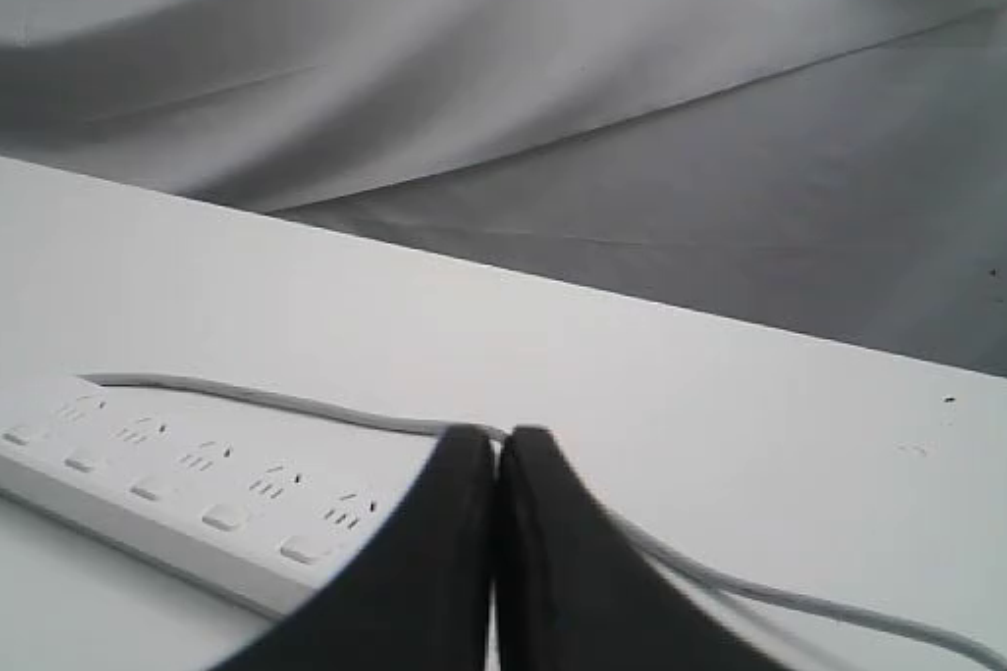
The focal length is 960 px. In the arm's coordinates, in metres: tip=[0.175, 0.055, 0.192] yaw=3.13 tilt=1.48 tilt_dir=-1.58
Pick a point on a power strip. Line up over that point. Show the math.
Power strip: pixel (154, 464)
Going straight down, the gripper lands: below the picture
Offset right in the picture ≈ -0.143 m
Offset up in the picture ≈ 0.276 m
Picture right, in the arm's axes = (cos(yaw), sin(yaw)) = (cos(3.13), sin(3.13)) = (-1.000, 0.012)
Picture up, in the arm's axes = (-sin(yaw), cos(yaw)) = (-0.012, -1.000)
Move = offset right × picture right + offset up × picture up = -0.143 × (-1.000, 0.012) + 0.276 × (-0.012, -1.000) = (0.140, -0.278) m
Target = tip + move = (0.175, 0.055) + (0.140, -0.278) = (0.315, -0.223) m
Length of the move = √(0.140² + (-0.278)²) = 0.311 m
Lined up before the move (within 0.02 m)? 0.311 ≥ 0.02, so no
